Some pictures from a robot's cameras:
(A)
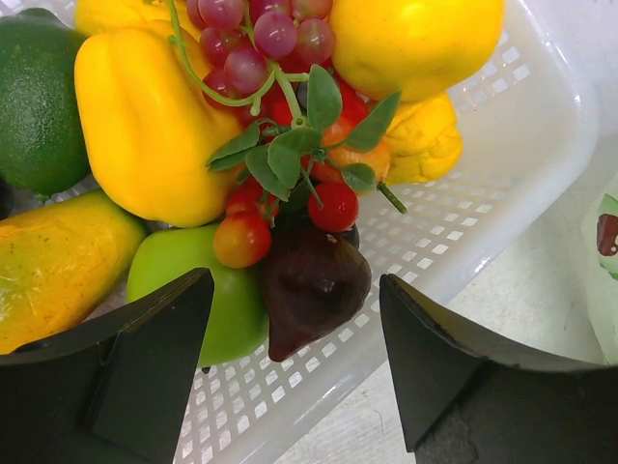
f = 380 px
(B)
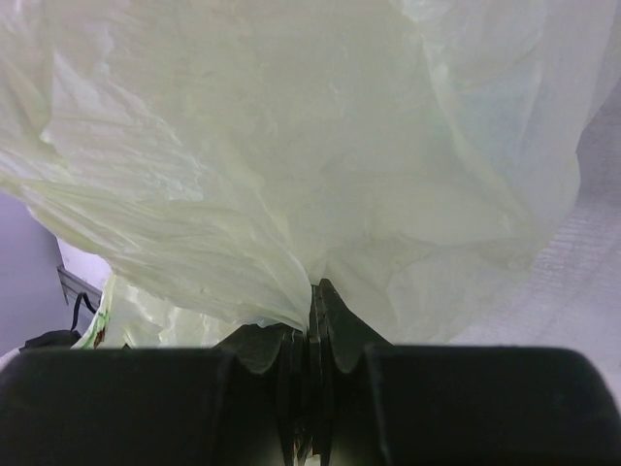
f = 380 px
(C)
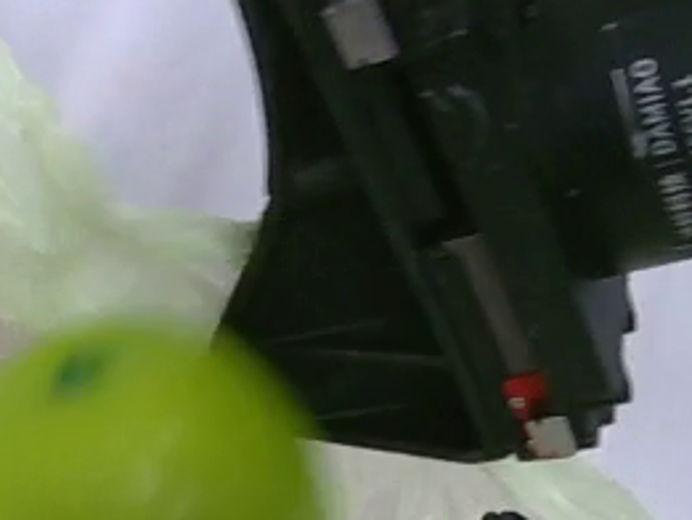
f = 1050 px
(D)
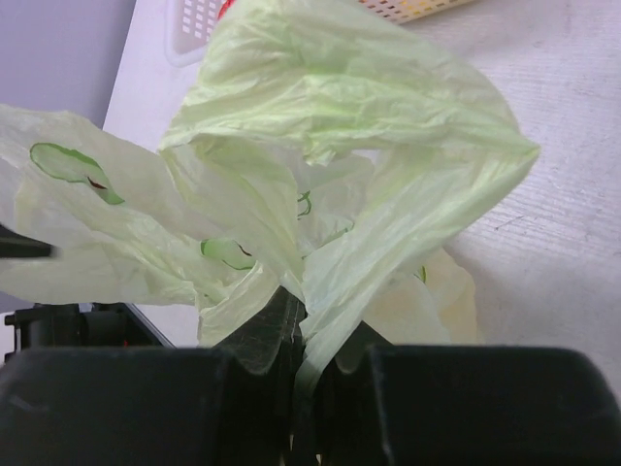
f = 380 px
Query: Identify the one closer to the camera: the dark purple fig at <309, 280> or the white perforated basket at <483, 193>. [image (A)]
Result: The dark purple fig is nearer the lens.
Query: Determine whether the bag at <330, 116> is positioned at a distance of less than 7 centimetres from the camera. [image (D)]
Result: no
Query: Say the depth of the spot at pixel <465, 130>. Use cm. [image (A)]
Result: The spot at pixel <465, 130> sits about 22.7 centimetres away.
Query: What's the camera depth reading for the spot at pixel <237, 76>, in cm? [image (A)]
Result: I'd say 15.6 centimetres.
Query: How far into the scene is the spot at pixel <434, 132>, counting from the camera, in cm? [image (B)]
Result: About 23.4 centimetres from the camera.
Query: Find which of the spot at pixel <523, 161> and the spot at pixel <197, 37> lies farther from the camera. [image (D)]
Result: The spot at pixel <197, 37> lies farther out.
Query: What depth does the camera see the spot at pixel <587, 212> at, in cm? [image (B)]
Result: About 19.7 centimetres from the camera.
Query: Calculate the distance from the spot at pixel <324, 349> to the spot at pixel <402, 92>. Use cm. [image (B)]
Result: Roughly 19.4 centimetres.
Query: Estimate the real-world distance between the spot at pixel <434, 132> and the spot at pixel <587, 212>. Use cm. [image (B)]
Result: I'd say 9.3 centimetres.
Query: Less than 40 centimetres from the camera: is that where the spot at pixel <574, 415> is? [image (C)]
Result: yes
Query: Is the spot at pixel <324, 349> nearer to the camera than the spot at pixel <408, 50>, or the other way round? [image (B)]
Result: Closer: the spot at pixel <324, 349>
